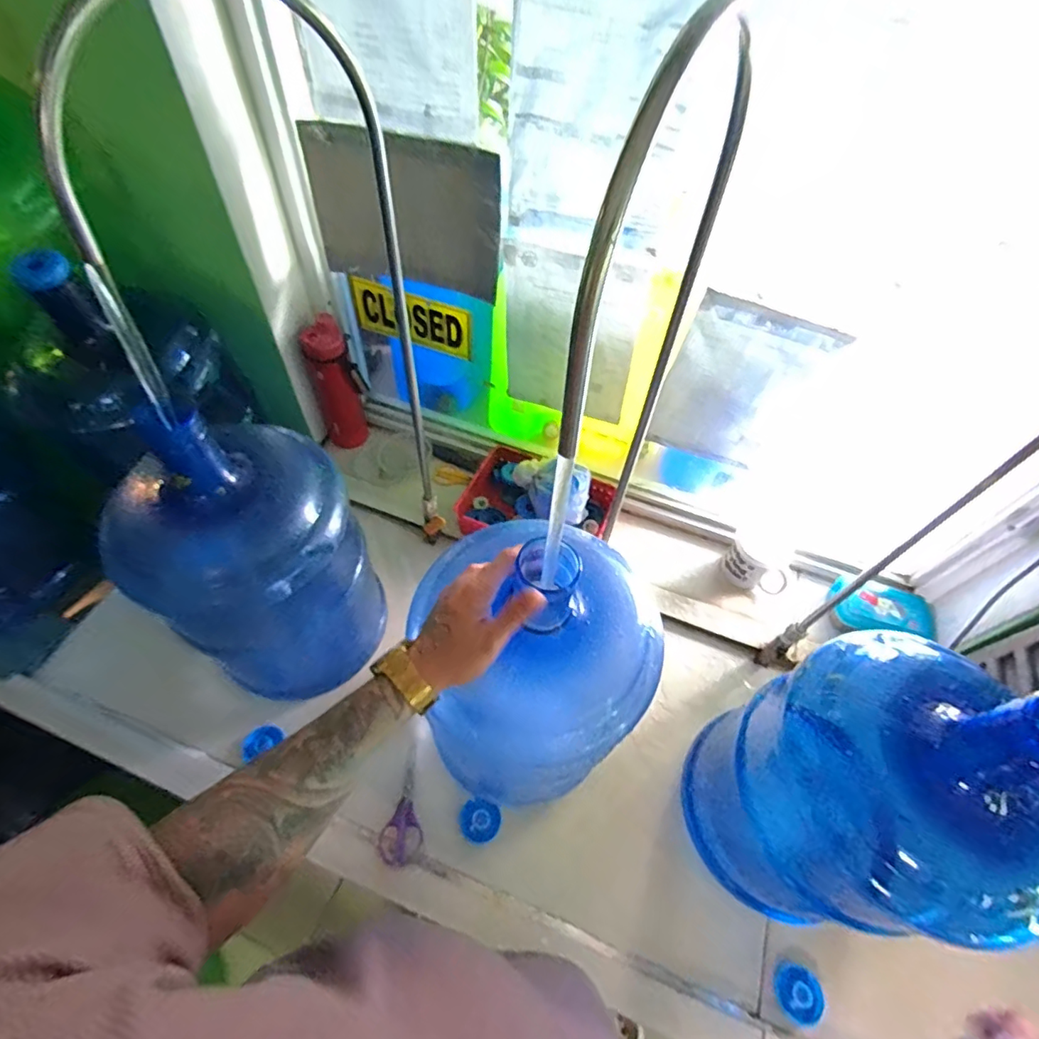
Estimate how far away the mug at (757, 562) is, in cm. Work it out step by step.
Endpoints: (721, 560), (789, 571)
Real size ≈ 12.5 cm
Apparent size = √((789 − 721)² + (571 − 560)²) = 69 px
Focal length ≈ 530 px
Distance from the camera = focal length × real size ÷ apparent size = 530 × 12.5 ÷ 69 = 96.0 cm
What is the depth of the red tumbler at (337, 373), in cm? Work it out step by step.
Endpoints: (316, 315), (356, 448)
Real size ≈ 26.2 cm
Apparent size = √((356 − 316)² + (448 − 315)²) = 139 px
Distance from the camera = focal length × real size ÷ apparent size = 530 × 26.2 ÷ 139 = 99.9 cm
